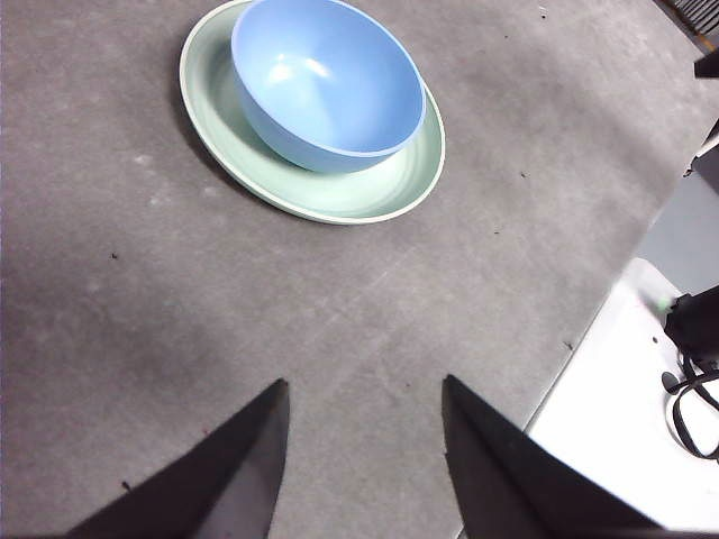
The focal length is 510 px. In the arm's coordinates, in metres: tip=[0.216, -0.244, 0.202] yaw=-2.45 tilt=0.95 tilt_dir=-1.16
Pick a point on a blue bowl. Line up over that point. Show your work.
Blue bowl: pixel (330, 89)
Where the gripper would land: (246, 494)
Gap right in the picture ~ 0.028 m
Gap up in the picture ~ 0.295 m
Picture right, in the arm's axes = (cos(yaw), sin(yaw)) = (cos(-2.45), sin(-2.45)) = (-0.770, -0.638)
Picture up, in the arm's axes = (-sin(yaw), cos(yaw)) = (0.638, -0.770)
Move = gap right * picture right + gap up * picture up = 0.028 * (-0.770, -0.638) + 0.295 * (0.638, -0.770) = (0.167, -0.245) m
New position = tip + move = (0.216, -0.244) + (0.167, -0.245) = (0.383, -0.489) m
Distance to move = sqrt(0.167**2 + (-0.245)**2) = 0.297 m
Lined up before moving (within 0.02 m)? 0.297 >= 0.02, so no
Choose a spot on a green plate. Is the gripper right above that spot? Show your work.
Green plate: pixel (378, 193)
Where the gripper would land: (246, 494)
Gap right in the picture ~ 0.072 m
Gap up in the picture ~ 0.211 m
Picture right, in the arm's axes = (cos(yaw), sin(yaw)) = (cos(-2.45), sin(-2.45)) = (-0.770, -0.638)
Picture up, in the arm's axes = (-sin(yaw), cos(yaw)) = (0.638, -0.770)
Move = gap right * picture right + gap up * picture up = 0.072 * (-0.770, -0.638) + 0.211 * (0.638, -0.770) = (0.079, -0.208) m
New position = tip + move = (0.216, -0.244) + (0.079, -0.208) = (0.295, -0.452) m
Distance to move = sqrt(0.079**2 + (-0.208)**2) = 0.222 m
Lined up (within 0.02 m)? 0.222 >= 0.02, so no
